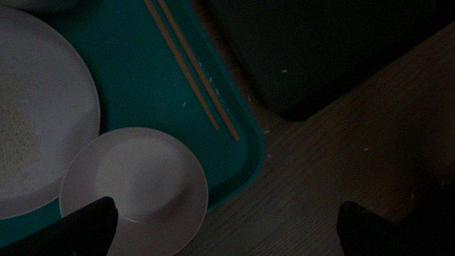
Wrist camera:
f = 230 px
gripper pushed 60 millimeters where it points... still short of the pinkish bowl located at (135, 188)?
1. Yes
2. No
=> 1
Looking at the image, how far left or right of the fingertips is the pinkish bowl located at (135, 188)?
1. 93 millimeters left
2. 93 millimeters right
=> 1
